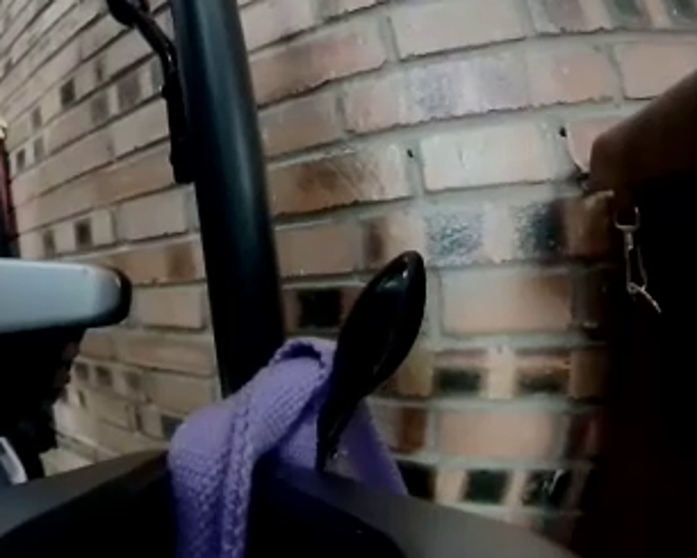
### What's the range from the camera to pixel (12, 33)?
Close to 396mm.

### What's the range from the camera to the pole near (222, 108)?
Close to 105mm.

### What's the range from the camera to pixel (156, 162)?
Close to 372mm.

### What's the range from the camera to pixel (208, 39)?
Close to 101mm.

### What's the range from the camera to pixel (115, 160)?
Close to 387mm.

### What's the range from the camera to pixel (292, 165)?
Close to 336mm.

